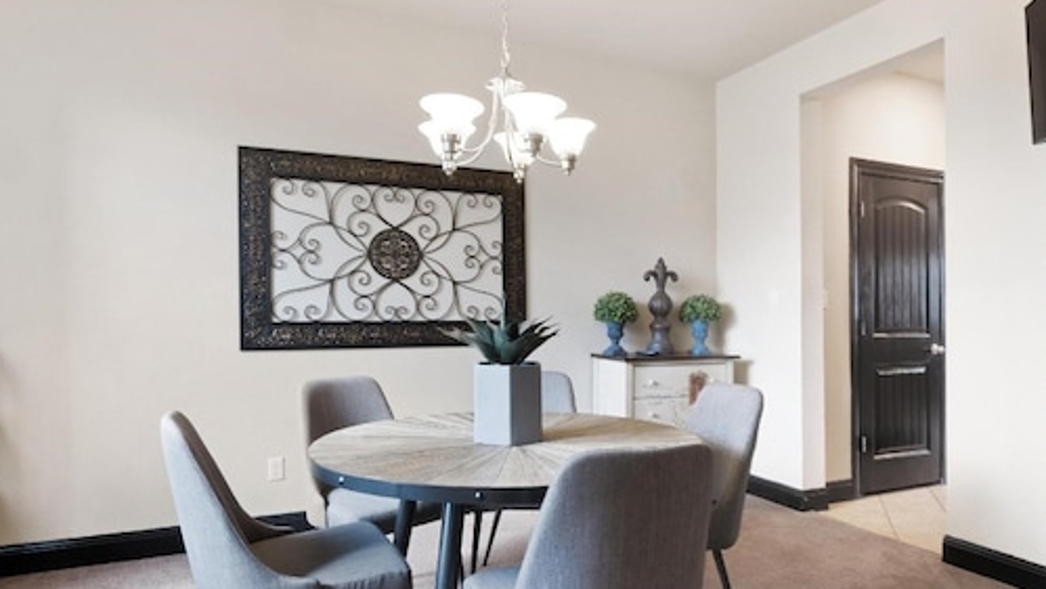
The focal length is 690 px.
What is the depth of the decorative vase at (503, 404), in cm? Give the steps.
Endpoints: (507, 364), (507, 446)
True span ≈ 24.1 cm
Span in pixels = 446 - 364 = 82 px
Distance = focal length · true span / span in pixels = 690 · 24.1 / 82 = 202.8 cm
